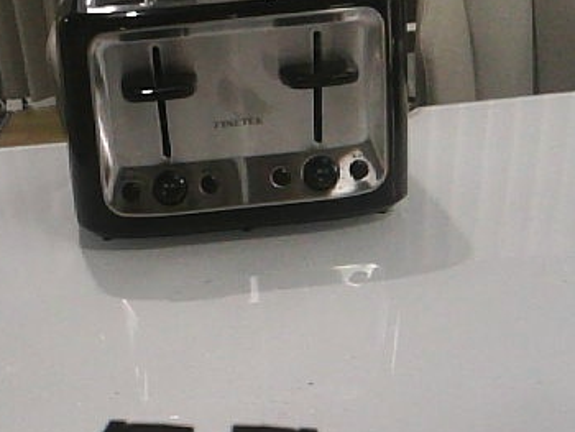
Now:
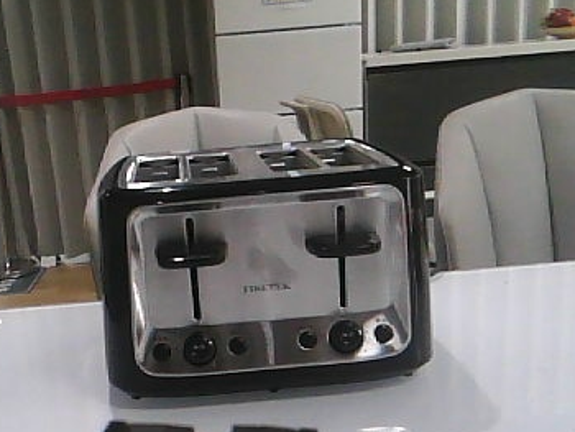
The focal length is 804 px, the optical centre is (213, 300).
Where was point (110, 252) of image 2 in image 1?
[73, 85]
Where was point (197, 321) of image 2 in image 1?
[167, 158]
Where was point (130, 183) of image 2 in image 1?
[91, 7]
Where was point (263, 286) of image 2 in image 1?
[236, 121]
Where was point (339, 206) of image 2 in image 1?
[315, 31]
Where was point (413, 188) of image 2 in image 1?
[394, 12]
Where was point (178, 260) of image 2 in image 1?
[145, 92]
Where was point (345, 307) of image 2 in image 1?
[321, 143]
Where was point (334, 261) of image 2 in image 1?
[309, 93]
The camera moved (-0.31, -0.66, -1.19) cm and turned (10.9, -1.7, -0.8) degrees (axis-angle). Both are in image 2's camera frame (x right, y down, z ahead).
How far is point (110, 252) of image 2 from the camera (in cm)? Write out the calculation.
Same point in image 1: (73, 85)
Lens distortion: small
With the camera's turn undone = (73, 85) rotated by (-10.9, 1.7, 0.8) degrees = (103, 242)
Shift in y = 242 - 252 = -10 px
Pixels from centre = 242 - 300 = -58 px
Depth = (focal length * move down - pixels from centre * move ahead) / shift = (804 * (-0.66) - (-58) * (-1.19)) / (-10) = (-530.64 - 69.02) / (-10) = -599.66 / (-10) = 60.0 cm
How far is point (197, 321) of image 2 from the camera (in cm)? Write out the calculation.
Same point in image 1: (167, 158)
Lens distortion: small
With the camera's turn undone = (167, 158) rotated by (-10.9, 1.7, 0.8) degrees = (192, 312)
Shift in y = 312 - 321 = -9 px, too small to triangulate
Depth ~ 62.7 cm
